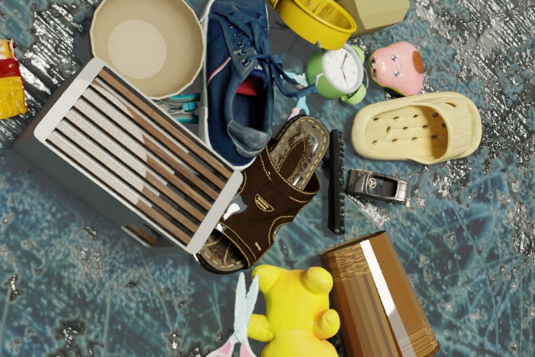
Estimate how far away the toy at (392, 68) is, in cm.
118.0
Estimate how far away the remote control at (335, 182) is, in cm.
109.0
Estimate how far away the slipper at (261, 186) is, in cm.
100.6
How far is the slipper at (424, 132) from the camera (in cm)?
116.3
